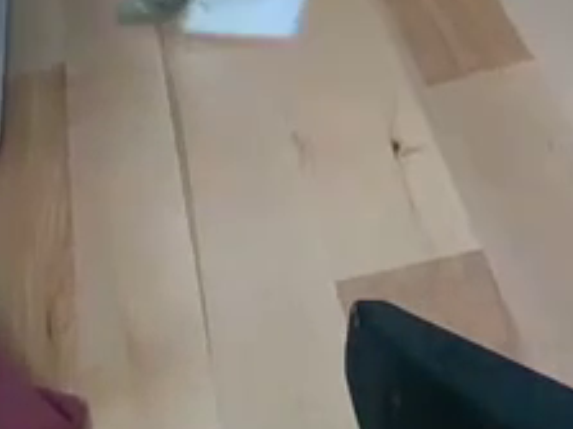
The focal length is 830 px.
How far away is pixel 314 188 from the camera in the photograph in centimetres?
30.3

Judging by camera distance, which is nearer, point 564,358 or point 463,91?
point 564,358

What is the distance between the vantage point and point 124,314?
0.281 m

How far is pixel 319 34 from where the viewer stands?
1.148ft

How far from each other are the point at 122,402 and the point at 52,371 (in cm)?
2.9

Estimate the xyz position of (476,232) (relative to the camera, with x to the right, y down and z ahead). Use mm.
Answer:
(58, 5, 283)

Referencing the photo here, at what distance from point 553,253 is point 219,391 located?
109 mm

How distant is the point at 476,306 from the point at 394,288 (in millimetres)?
24

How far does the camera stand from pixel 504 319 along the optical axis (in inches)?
10.38

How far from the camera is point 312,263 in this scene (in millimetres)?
284

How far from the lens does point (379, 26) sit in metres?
0.347

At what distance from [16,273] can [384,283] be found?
13.0 centimetres

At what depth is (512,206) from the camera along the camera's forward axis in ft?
0.943

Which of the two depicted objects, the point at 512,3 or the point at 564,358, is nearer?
the point at 564,358

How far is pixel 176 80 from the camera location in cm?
34.8

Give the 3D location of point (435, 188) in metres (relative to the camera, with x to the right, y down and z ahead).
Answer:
(0.048, -0.009, 0.296)

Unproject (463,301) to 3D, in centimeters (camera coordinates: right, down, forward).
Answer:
(5.1, 2.6, 26.9)

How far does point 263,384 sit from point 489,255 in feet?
0.265

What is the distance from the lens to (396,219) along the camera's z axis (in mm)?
290

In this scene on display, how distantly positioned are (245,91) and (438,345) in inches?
9.91
